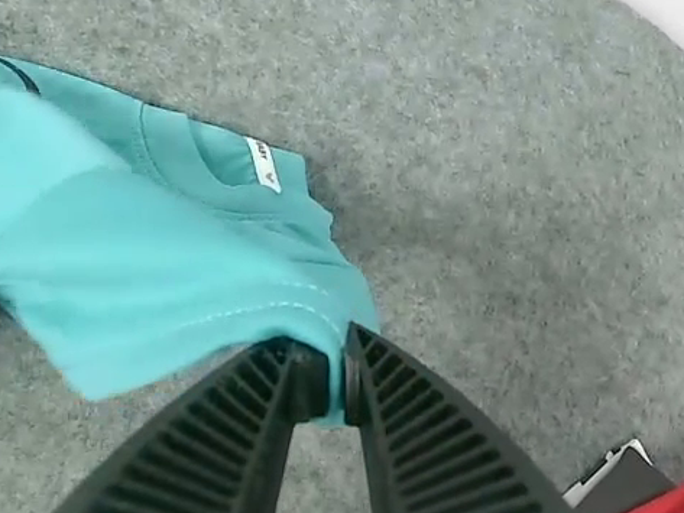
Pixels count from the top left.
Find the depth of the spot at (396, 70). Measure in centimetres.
Roughly 34.5 centimetres.

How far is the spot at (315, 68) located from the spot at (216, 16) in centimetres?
About 5.5 centimetres.

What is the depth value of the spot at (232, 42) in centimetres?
About 32.6 centimetres from the camera.

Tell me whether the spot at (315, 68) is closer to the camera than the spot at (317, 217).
no

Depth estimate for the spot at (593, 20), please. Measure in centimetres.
Its depth is about 37.6 centimetres.

